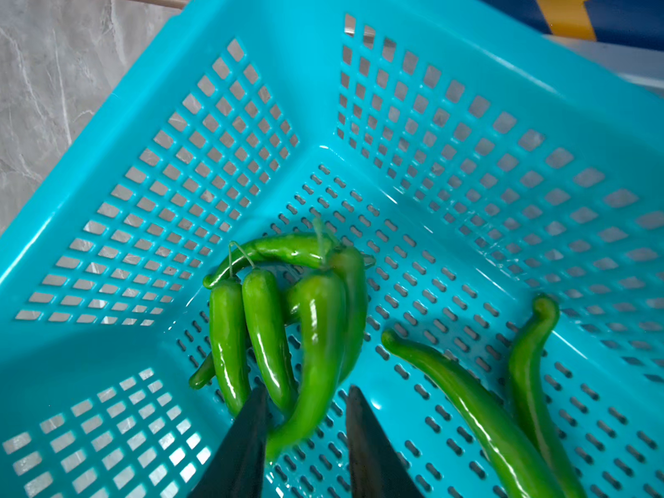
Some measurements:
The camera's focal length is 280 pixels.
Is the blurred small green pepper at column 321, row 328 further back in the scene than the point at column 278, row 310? no
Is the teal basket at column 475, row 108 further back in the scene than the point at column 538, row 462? no
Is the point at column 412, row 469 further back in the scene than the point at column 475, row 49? yes
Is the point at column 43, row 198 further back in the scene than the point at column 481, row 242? no
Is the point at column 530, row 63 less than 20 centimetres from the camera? yes
